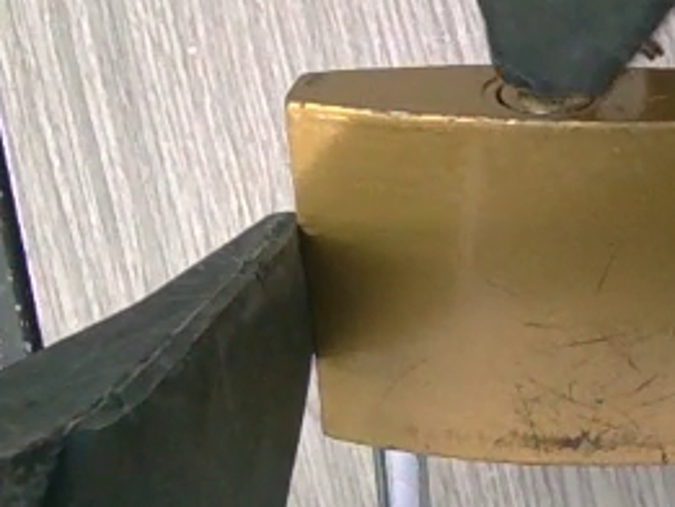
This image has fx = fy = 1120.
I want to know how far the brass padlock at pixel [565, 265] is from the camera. About 13.2 cm from the camera.
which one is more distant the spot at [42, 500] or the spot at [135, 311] The spot at [135, 311] is farther.
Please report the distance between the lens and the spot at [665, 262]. 12.9 cm.
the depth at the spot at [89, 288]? That's 32.3 cm.
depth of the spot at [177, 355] It's roughly 10.4 cm from the lens.
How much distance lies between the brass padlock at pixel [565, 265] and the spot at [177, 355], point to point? That's roughly 4.9 cm.
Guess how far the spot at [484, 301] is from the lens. 13.7 cm.
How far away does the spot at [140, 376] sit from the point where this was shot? 9.9 cm from the camera.
